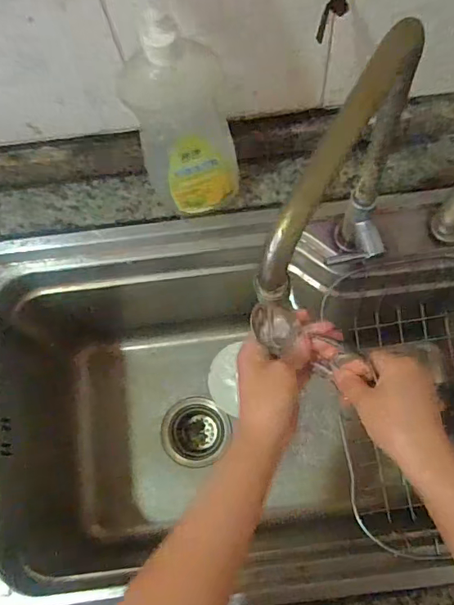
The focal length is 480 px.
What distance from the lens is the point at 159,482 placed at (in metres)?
0.72

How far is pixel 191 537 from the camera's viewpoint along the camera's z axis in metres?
0.33

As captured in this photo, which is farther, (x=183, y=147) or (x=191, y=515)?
(x=183, y=147)

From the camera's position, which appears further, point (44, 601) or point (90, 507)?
point (90, 507)

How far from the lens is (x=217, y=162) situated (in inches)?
21.57

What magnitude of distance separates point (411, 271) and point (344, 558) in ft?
1.16

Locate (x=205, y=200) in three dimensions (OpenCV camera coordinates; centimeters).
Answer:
(-2.1, -10.9, 58.7)

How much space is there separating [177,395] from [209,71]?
465 millimetres

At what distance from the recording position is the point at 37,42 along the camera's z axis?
50.4 cm

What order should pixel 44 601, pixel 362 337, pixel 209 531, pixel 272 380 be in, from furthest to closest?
pixel 362 337 > pixel 44 601 > pixel 272 380 > pixel 209 531

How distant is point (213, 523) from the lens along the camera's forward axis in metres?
0.34

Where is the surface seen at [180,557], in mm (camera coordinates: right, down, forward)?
(-34, 186, 323)

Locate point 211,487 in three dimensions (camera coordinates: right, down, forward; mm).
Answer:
(-12, 145, 354)

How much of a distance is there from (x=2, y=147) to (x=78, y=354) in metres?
0.30

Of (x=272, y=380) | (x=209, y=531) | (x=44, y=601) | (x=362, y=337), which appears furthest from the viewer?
(x=362, y=337)

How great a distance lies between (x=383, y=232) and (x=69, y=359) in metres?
0.49

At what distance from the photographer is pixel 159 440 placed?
745 millimetres

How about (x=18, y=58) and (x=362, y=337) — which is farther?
(x=362, y=337)

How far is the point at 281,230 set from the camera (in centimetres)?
27.8

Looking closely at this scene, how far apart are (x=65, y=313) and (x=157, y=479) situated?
288 millimetres

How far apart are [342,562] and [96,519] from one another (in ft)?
1.34

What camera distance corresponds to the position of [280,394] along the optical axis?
0.39 m

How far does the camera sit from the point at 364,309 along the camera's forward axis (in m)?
0.65
